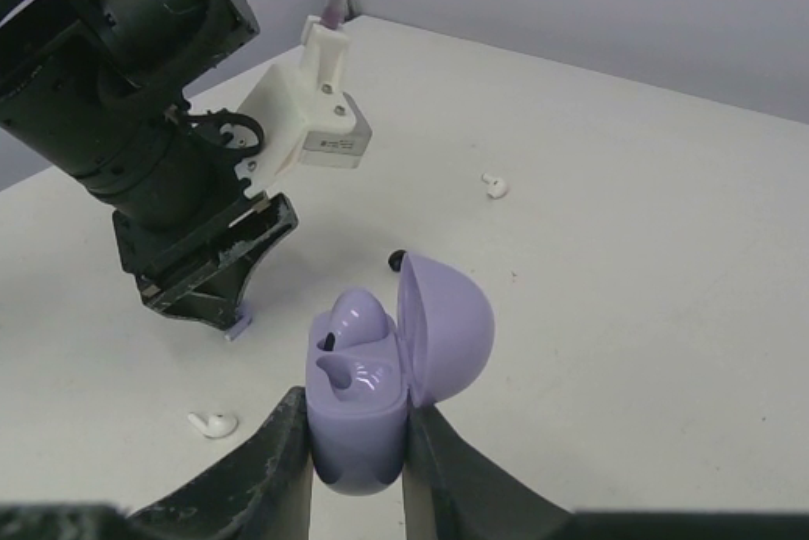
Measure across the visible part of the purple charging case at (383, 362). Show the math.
Real size ≈ 4.6 cm
Edge pixels: (312, 453), (456, 272)
Size in pixels = sqrt((456 - 312)^2 + (453 - 272)^2) = 231 px
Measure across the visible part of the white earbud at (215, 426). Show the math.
Real size ≈ 2.6 cm
Edge pixels: (194, 426), (236, 426)
Size in pixels = 236 - 194 = 42 px
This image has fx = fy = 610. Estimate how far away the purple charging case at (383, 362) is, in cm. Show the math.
Distance from the camera = focal length * real size / size in pixels = 610 * 4.6 / 231 = 12.1 cm
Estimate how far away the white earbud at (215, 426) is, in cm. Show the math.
Distance from the camera = focal length * real size / size in pixels = 610 * 2.6 / 42 = 37.8 cm
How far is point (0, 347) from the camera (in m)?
0.445
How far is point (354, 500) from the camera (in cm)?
31.6
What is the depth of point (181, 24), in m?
0.245
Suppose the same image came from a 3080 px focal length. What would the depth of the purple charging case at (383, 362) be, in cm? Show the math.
Distance from the camera = focal length * real size / size in pixels = 3080 * 4.6 / 231 = 61.3 cm
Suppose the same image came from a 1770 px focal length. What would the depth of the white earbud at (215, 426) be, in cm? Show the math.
Distance from the camera = focal length * real size / size in pixels = 1770 * 2.6 / 42 = 109.6 cm
